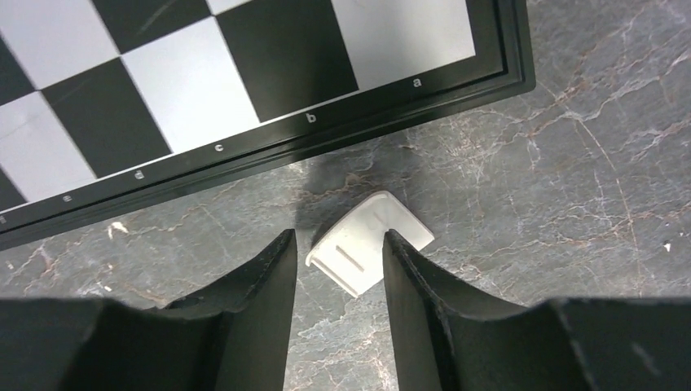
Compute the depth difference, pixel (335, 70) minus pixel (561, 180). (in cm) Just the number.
-2.8
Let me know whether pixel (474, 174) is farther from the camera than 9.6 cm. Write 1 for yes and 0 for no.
1
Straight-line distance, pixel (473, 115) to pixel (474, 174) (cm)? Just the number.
2.4
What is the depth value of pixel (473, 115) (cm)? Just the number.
13.1
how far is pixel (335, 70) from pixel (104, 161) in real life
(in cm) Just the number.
9.4
